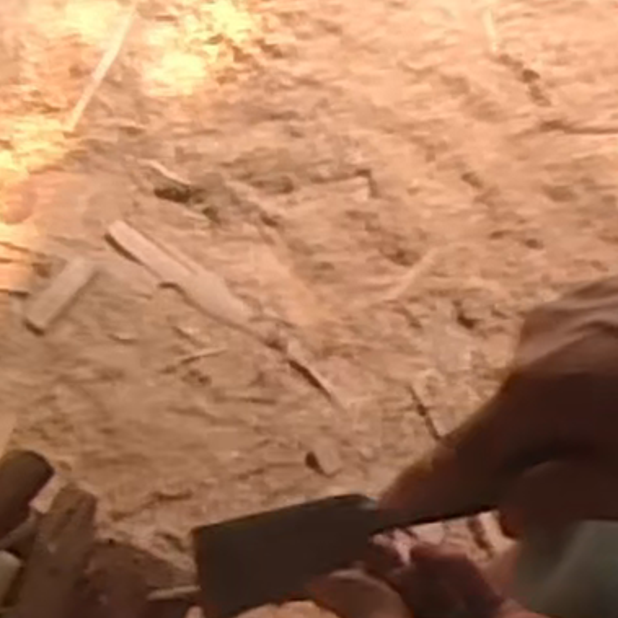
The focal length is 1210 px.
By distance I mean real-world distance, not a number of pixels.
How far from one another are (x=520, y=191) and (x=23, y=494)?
101.6cm

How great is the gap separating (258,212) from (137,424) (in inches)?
12.03

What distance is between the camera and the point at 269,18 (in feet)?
5.064

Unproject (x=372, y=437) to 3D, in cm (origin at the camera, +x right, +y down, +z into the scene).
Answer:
(6.8, 13.8, 130.7)

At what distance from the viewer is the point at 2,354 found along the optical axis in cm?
131.6

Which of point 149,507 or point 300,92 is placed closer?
point 149,507

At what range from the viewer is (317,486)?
128.2 centimetres

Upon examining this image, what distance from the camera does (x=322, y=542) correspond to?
1.658 feet

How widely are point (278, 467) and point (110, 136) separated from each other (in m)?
0.462

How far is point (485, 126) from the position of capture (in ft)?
4.914

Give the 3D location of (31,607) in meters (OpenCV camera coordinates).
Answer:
(-0.123, 0.132, 0.528)

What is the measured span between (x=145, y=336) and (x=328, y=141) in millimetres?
340

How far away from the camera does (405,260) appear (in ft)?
4.668

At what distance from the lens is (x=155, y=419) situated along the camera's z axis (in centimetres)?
130.4

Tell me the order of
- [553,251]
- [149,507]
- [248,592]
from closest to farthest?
[248,592] < [149,507] < [553,251]

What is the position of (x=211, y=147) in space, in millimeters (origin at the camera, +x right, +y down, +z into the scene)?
(-119, -196, 1464)

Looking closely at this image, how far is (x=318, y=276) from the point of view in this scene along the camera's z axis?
141.3cm

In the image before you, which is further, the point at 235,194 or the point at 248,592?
the point at 235,194

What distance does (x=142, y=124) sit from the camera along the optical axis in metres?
1.462

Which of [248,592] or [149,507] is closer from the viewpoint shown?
[248,592]

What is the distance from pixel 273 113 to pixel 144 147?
165 mm

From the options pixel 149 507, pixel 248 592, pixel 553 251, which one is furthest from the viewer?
pixel 553 251

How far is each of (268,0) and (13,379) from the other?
600mm
